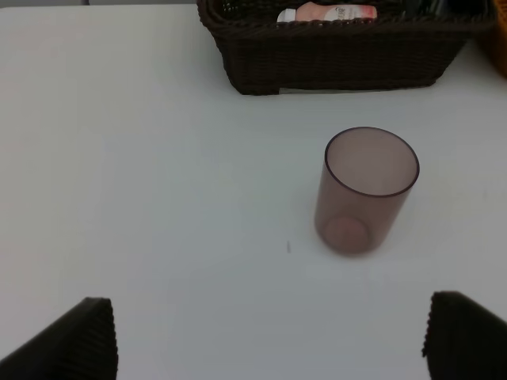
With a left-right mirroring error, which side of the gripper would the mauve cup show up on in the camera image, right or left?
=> left
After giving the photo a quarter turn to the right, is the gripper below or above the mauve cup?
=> above
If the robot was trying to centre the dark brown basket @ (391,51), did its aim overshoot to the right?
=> no
